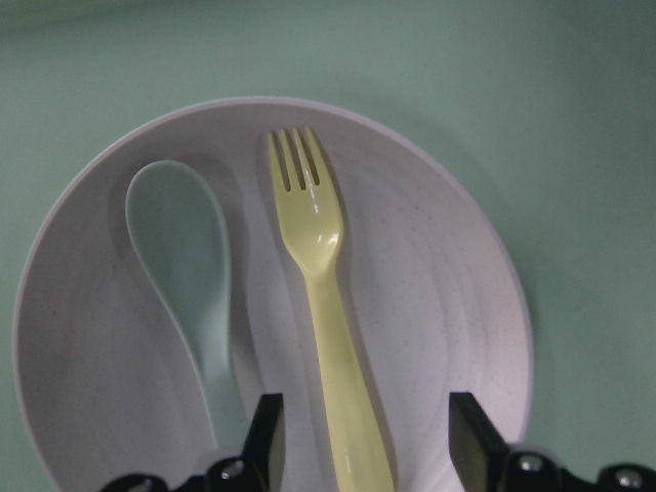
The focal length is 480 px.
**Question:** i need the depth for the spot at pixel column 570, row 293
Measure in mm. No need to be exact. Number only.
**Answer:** 193

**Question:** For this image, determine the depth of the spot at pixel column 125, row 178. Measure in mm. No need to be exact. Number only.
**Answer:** 188

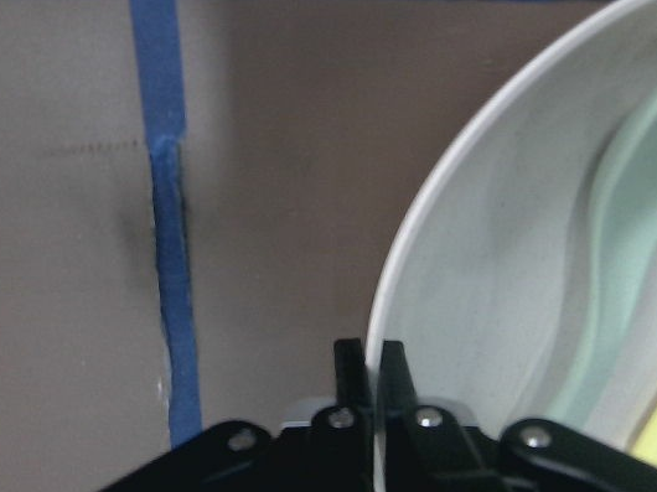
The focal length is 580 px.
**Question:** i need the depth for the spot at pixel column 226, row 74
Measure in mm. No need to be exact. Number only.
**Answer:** 136

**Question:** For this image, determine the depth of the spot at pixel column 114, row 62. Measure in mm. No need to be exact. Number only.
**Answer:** 131

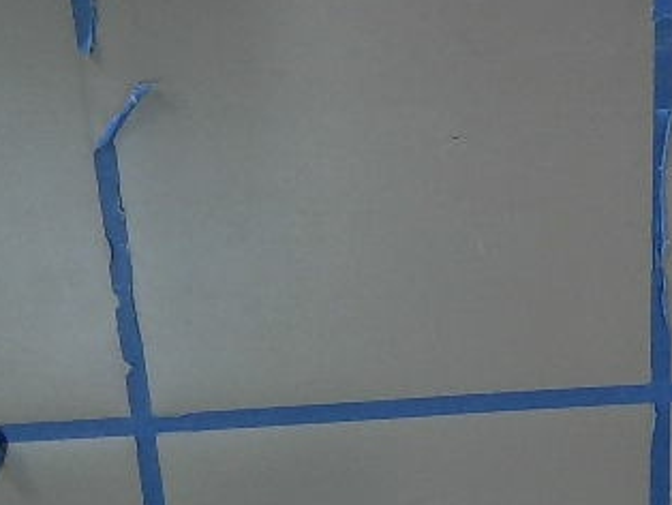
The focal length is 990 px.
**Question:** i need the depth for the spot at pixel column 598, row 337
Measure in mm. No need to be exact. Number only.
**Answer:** 451

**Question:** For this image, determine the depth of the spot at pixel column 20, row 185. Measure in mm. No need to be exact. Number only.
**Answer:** 447

